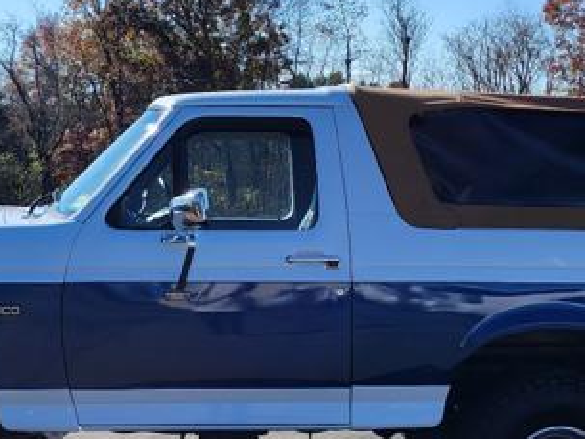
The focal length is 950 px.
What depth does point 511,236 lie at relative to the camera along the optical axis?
4.54 meters

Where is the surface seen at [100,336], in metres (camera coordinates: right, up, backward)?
(-0.88, -0.53, -4.37)

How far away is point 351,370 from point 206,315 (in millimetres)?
729

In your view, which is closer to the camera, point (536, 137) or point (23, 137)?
point (536, 137)

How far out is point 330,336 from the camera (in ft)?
14.6

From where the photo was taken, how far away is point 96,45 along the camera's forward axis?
3588cm

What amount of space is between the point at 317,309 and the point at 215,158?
962 mm

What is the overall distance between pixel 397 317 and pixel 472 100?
1186 mm

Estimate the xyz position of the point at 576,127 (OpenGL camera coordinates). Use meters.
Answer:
(1.43, 0.47, -4.81)

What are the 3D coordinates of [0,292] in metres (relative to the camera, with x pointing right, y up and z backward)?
(-1.34, -0.33, -4.35)

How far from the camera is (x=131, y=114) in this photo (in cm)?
3614

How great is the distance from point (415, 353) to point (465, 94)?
135cm

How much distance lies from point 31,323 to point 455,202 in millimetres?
2080

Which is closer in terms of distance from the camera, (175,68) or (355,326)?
(355,326)

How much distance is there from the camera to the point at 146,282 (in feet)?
14.4

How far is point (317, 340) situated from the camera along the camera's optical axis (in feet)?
14.6

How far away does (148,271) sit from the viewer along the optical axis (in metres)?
4.39

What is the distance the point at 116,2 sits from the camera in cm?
3562

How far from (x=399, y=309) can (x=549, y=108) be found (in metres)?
1.30

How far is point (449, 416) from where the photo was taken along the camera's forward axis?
4866 millimetres
